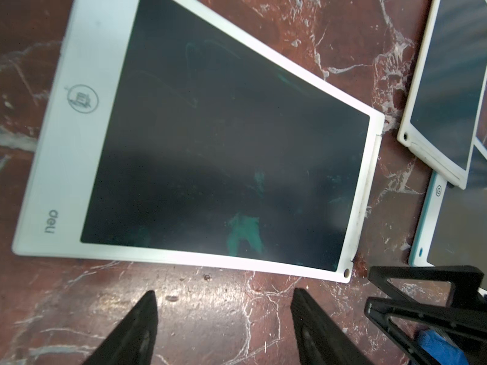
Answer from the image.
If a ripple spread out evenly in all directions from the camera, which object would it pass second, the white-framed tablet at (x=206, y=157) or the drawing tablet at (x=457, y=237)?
the drawing tablet
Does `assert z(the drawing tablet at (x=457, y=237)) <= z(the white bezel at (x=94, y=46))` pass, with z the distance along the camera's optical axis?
no
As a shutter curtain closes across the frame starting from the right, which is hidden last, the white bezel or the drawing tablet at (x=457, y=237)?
the white bezel
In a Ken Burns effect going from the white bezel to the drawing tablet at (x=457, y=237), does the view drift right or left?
right
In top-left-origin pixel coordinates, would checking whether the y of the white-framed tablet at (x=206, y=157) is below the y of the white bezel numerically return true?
no
